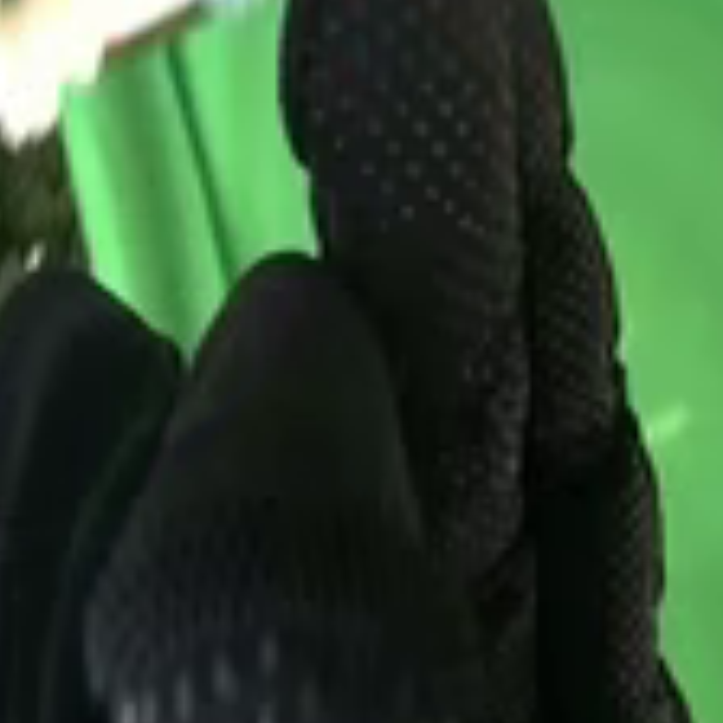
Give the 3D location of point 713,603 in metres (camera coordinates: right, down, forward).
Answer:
(0.648, 0.251, 1.310)

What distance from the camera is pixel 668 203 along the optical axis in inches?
48.67

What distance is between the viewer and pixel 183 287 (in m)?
1.498

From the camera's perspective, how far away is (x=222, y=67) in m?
1.419

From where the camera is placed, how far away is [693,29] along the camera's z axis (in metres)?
1.189

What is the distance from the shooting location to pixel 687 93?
120.5 centimetres

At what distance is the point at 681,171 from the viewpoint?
122.5 cm

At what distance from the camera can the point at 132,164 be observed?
4.802 ft

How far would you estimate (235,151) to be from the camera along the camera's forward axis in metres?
1.437

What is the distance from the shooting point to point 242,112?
1.413m
